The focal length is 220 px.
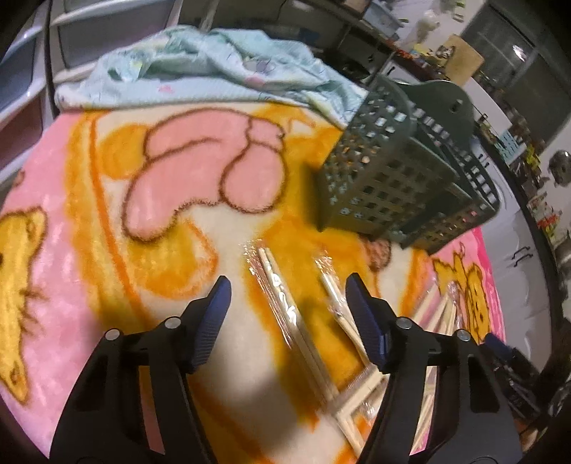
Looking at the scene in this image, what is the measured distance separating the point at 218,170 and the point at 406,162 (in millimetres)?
144

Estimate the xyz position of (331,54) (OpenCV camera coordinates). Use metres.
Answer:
(0.273, -1.027, 0.988)

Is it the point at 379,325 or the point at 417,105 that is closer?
the point at 379,325

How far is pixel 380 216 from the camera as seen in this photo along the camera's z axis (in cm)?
17.6

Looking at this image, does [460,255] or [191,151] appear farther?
[460,255]

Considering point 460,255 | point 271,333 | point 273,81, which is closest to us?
point 271,333

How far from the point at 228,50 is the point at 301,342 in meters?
0.388

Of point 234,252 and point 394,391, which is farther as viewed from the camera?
point 234,252

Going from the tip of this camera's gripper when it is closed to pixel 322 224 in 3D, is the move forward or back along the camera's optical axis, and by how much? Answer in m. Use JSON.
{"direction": "forward", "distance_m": 0.053}

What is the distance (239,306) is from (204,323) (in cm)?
5.3

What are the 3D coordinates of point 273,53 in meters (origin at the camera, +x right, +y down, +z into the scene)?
(-0.019, -0.282, 0.274)

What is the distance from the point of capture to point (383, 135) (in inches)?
4.90

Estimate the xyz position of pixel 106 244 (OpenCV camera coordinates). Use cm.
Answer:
(-12.0, 1.1, 11.1)

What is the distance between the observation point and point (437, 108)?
0.474 ft

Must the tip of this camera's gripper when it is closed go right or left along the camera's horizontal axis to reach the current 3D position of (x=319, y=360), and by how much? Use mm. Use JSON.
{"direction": "right", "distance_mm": 24}

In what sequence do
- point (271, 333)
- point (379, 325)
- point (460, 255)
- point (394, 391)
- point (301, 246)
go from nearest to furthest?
1. point (394, 391)
2. point (379, 325)
3. point (271, 333)
4. point (301, 246)
5. point (460, 255)

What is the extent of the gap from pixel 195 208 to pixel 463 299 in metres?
0.359

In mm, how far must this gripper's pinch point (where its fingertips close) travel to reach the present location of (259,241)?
42

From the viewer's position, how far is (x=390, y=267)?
197 mm

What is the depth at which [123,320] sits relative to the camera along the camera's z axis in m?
0.096

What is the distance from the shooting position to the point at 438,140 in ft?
0.571

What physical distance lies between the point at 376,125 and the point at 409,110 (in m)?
0.034

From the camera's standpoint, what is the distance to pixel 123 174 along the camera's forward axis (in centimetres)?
13.8

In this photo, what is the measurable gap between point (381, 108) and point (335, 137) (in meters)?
0.153

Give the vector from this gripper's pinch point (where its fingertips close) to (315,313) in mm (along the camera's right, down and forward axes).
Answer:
(22, 26, 16)

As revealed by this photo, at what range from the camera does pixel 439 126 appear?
16.0cm

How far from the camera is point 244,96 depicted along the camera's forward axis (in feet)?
0.783
